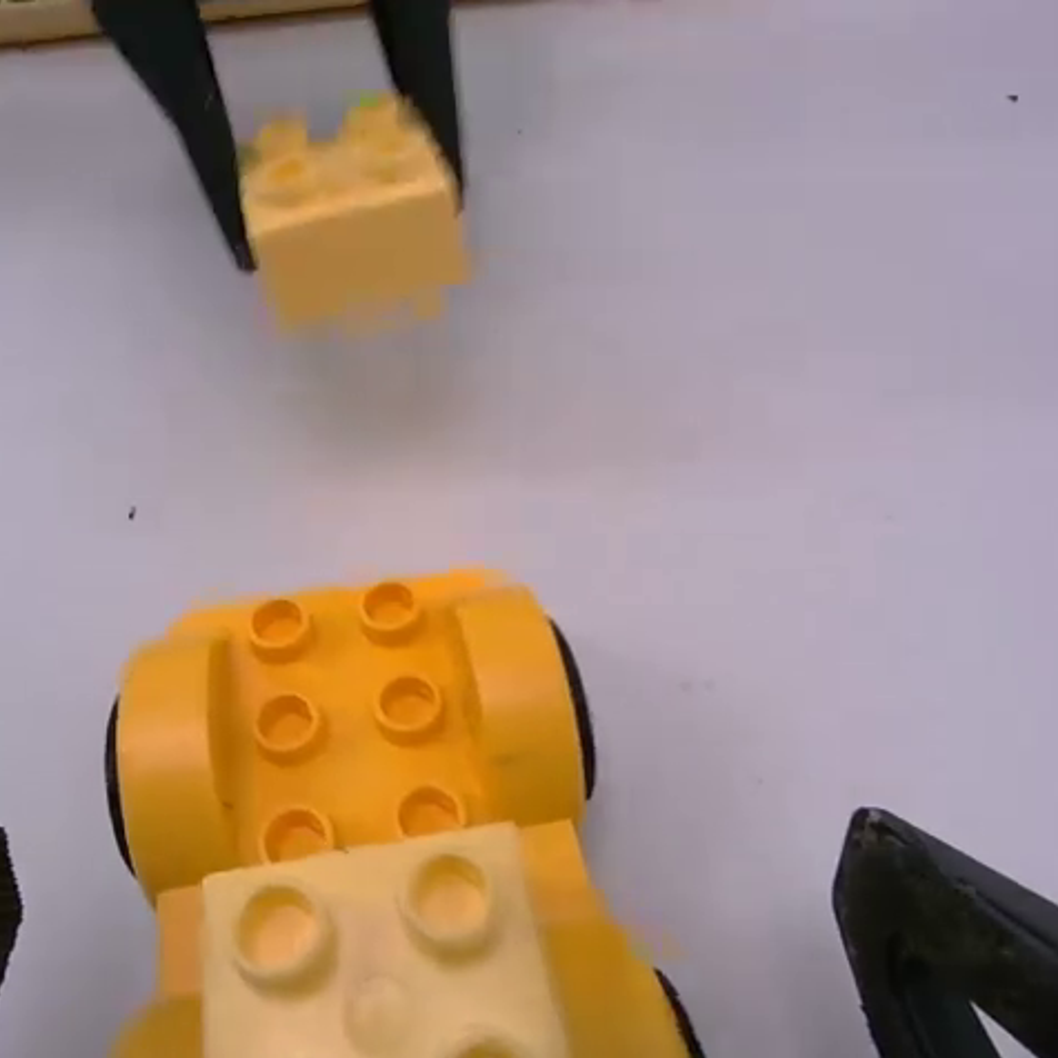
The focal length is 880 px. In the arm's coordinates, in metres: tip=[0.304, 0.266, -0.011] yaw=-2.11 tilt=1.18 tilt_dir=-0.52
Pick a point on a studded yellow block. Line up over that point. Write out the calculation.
Studded yellow block: at (316, 721)
Spot straight below the gripper: (422, 863)
Offset right in the picture ≈ -0.014 m
Offset up in the picture ≈ 0.021 m
Picture right, in the arm's axes = (cos(yaw), sin(yaw)) = (cos(-2.11), sin(-2.11)) = (-0.513, -0.858)
Picture up, in the arm's axes = (-sin(yaw), cos(yaw)) = (0.858, -0.513)
Move = offset right × picture right + offset up × picture up = -0.014 × (-0.513, -0.858) + 0.021 × (0.858, -0.513) = (0.025, 0.001) m
New position = tip + move = (0.304, 0.266) + (0.025, 0.001) = (0.329, 0.267) m
Length of the move = √(0.025² + 0.001²) = 0.025 m
Lined up before the move (within 0.02 m)? 0.025 ≥ 0.02, so no
